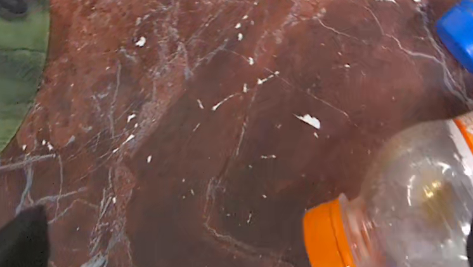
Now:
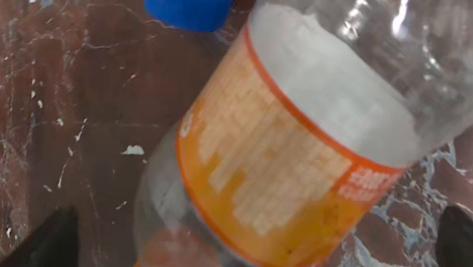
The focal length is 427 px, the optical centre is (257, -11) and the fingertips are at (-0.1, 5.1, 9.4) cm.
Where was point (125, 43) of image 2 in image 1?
[355, 39]
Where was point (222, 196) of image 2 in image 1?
out of view
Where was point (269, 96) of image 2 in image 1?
out of view
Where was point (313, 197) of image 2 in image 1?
out of view
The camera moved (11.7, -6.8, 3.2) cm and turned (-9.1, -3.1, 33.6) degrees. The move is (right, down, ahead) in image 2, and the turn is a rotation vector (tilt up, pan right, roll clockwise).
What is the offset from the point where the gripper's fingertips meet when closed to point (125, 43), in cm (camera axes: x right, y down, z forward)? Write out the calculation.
Match in image 1: (355, 39)
Lens distortion: small
Corrected for the turn = (355, 39) rotated by (9.1, 3.1, -33.6) degrees = (371, -95)
Disparity in x = 371 − 125 = 246 px
Pixels from centre = 371 − 257 = 114 px
Depth = (focal length × move right − pixels from centre × move ahead) / disparity = (427 × 11.7 − 114 × 3.2) / 246 = (4995.9 − 364.8) / 246 = 4631.1 / 246 = 18.8 cm
Right of the camera ≈ -5.8 cm
Down from the camera ≈ 2.2 cm
From the fingertips = (right, down, depth) − fingertips = (-5.8, 2.2, 18.8) − (-0.1, 5.1, 9.4) = (-5.7, -2.9, 9.4) cm
Between the fingers? no
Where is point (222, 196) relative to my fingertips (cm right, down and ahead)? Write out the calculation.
Match in image 1: out of view, so can't triangulate
Depth by eye ≈ 10.6 cm
Right of the camera ≈ -0.9 cm
Down from the camera ≈ 4.8 cm
From the fingertips = (right, down, depth) − fingertips = (-0.9, 4.8, 10.6) − (-0.1, 5.1, 9.4) = (-0.8, -0.3, 1.2) cm
Between the fingers? maybe
